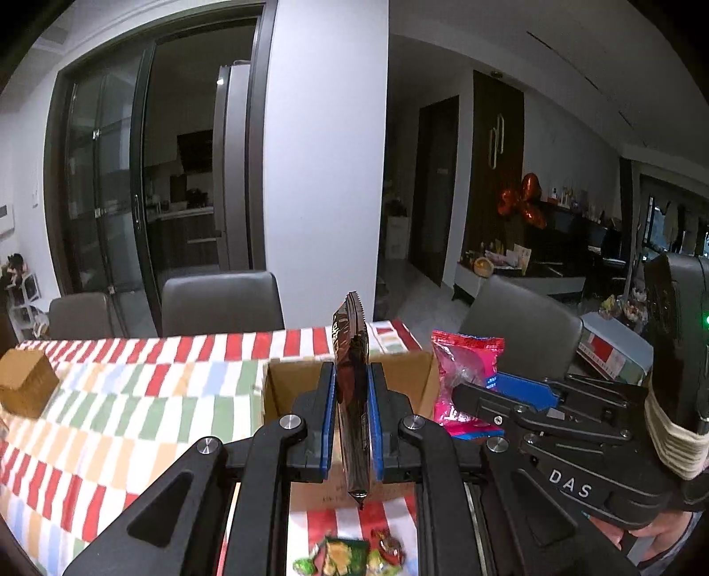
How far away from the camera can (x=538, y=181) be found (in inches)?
80.33

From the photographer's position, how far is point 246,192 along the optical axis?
1.220 meters

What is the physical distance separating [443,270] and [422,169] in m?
1.375

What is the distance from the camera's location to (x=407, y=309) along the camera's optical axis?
7.752ft

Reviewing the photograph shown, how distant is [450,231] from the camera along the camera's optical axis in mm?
2602

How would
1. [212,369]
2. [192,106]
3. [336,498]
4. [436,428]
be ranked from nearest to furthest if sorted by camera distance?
[436,428]
[336,498]
[212,369]
[192,106]

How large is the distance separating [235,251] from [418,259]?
2521mm

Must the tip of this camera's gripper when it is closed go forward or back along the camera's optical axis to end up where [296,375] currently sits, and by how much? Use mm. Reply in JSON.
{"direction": "forward", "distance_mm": 201}

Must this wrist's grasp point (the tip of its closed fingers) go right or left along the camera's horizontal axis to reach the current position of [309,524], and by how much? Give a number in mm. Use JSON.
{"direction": "left", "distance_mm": 52}

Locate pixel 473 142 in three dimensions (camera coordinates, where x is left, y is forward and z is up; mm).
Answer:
(-1089, 1949, 1415)

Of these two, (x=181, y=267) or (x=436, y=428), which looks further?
(x=181, y=267)

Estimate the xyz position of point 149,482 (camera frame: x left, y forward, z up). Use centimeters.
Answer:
(29.7, 25.0, -26.6)

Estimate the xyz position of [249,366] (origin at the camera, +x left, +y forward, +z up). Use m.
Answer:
(0.214, 0.533, -0.136)

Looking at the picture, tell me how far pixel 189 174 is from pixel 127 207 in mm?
2157

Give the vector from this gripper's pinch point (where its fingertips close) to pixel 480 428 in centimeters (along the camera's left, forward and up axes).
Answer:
(-8.2, 1.5, -4.5)

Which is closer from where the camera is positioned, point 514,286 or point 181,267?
point 514,286

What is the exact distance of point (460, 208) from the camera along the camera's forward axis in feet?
7.775

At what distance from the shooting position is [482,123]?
1.856 metres

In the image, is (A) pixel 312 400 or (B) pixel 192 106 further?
(B) pixel 192 106

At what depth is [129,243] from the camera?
1.182 metres

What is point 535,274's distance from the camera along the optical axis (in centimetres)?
231.0

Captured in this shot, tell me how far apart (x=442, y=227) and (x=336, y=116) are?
1.991 meters

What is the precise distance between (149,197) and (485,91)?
13.478 feet

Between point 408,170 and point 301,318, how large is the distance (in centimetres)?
278.4

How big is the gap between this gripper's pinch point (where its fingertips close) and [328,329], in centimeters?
55.4

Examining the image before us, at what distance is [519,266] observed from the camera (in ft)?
7.443

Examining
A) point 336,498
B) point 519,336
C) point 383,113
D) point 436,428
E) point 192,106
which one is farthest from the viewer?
point 192,106
